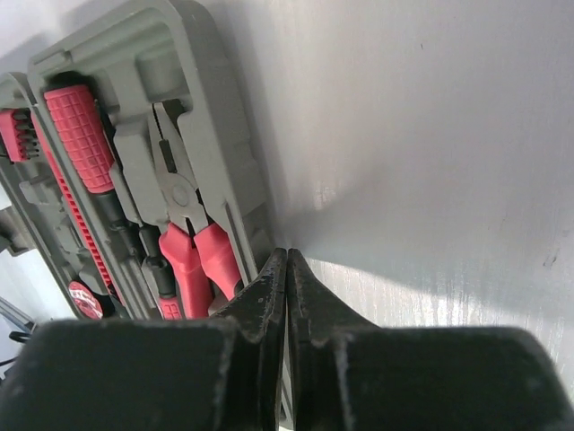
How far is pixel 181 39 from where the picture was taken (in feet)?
0.36

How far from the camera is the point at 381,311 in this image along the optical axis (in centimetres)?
14.3

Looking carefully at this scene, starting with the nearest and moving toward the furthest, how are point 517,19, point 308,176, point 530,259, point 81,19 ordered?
point 517,19
point 530,259
point 308,176
point 81,19

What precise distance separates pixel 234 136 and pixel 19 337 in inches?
26.65

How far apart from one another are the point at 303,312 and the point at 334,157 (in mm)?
62

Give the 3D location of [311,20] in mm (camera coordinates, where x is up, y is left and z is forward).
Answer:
(60, -7, 107)

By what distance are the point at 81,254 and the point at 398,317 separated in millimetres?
255

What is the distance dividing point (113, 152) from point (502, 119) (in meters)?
0.16

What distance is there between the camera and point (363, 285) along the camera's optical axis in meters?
0.14

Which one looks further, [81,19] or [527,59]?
[81,19]

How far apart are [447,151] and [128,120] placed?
135 mm

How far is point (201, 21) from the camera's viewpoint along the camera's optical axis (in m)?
0.11

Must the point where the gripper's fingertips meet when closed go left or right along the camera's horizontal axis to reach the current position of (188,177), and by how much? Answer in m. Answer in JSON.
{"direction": "left", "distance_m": 0.039}

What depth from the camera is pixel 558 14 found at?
0.254ft

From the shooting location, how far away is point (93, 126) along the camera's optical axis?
0.564 feet

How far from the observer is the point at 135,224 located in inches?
7.72

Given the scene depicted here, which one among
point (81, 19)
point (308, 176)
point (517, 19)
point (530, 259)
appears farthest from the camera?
point (81, 19)

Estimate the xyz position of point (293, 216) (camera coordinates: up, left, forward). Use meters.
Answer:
(-0.001, -0.002, 0.146)

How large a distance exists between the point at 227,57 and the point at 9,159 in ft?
0.75

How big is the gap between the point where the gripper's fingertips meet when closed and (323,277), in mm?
19

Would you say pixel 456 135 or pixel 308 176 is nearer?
pixel 456 135

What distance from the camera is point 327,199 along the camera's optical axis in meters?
0.13

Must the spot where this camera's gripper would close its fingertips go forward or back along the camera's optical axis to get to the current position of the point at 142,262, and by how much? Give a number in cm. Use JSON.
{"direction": "forward", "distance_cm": 5.9}

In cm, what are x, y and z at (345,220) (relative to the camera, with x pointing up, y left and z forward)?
(-0.2, -2.1, 13.3)

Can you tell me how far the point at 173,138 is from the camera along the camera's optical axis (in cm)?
13.7

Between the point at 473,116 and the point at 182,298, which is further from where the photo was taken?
the point at 182,298

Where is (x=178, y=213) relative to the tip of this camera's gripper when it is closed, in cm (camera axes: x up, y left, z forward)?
(1.8, 4.8, 0.5)
